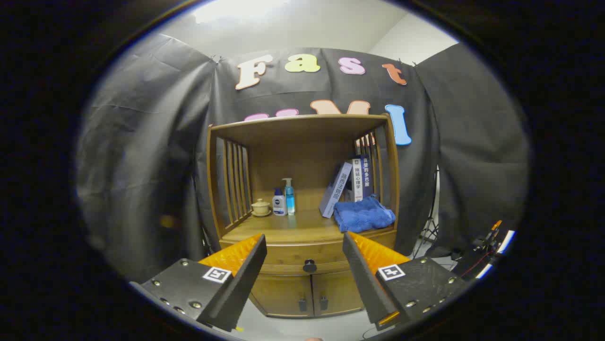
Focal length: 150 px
Which is at a greater distance from the camera, point [371, 279] or point [252, 175]? point [252, 175]
Work out how far point [286, 164] is from the camera's viewpoint. Use mm. about 857mm
Which one is farther, camera-wise: point [289, 174] or point [366, 133]? point [289, 174]
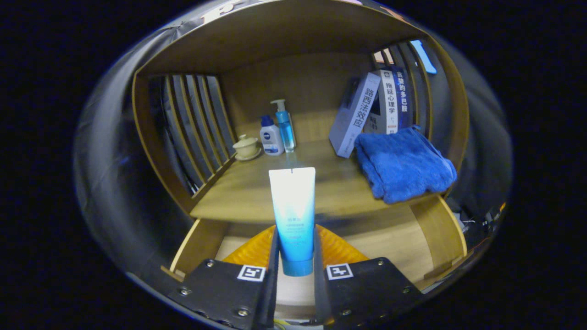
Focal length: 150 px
Which is at a greater distance from the camera, the dark cap @ [266, 121] or the folded blue towel @ [403, 167]? the dark cap
Work out how far the white-to-blue tube @ [293, 215] is from the camera's viewpoint. Use mm. about 119mm
Which one is farther, camera-wise: point [301, 166] or the saucer @ [249, 158]? the saucer @ [249, 158]
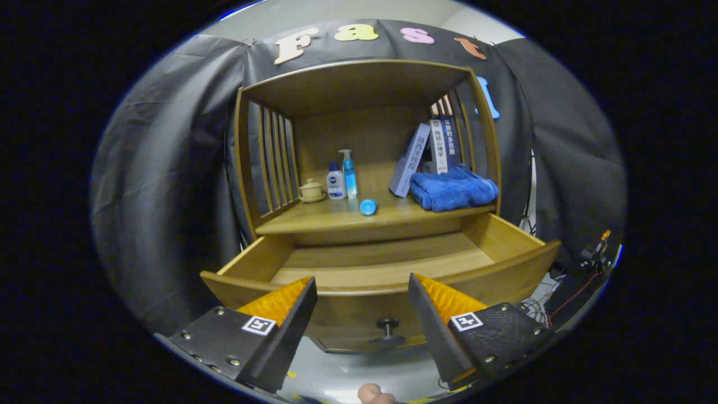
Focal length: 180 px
Which is at a greater distance from the camera, point [264, 315] or the countertop @ [336, 221]? the countertop @ [336, 221]
Work out how far point [352, 223] is from the camera's viewpoint. Use mm. about 330mm
Which one is farther, camera-wise: point [429, 319] or point [457, 131]? point [457, 131]
